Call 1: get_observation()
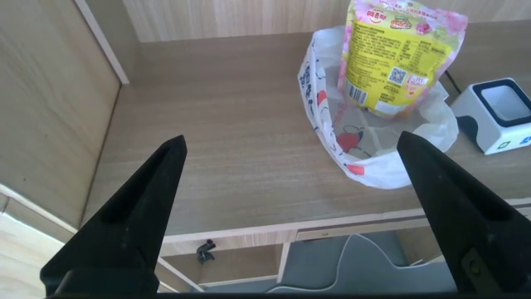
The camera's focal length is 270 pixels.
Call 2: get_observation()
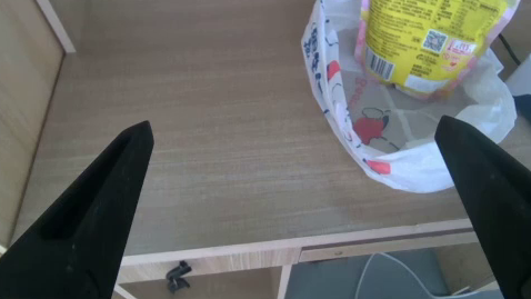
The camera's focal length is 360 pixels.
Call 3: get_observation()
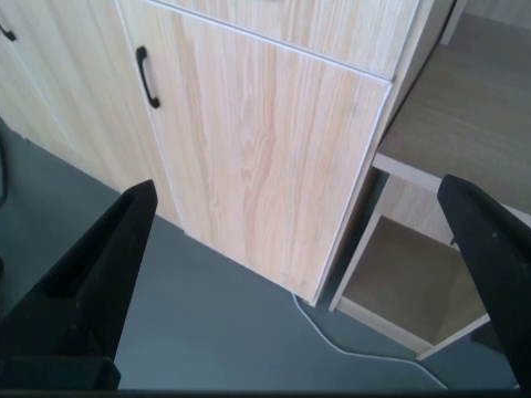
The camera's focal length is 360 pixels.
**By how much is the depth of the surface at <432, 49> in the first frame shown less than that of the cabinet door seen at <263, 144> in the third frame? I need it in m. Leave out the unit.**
0.21

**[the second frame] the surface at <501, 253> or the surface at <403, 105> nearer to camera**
surface at <501, 253>

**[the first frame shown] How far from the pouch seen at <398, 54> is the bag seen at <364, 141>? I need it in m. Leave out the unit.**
0.14

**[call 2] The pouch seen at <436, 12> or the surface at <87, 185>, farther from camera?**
pouch seen at <436, 12>

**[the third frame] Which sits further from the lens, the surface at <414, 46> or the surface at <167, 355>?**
surface at <167, 355>

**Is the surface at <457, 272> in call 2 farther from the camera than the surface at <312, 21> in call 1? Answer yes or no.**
yes

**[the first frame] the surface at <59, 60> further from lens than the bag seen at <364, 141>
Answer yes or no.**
no

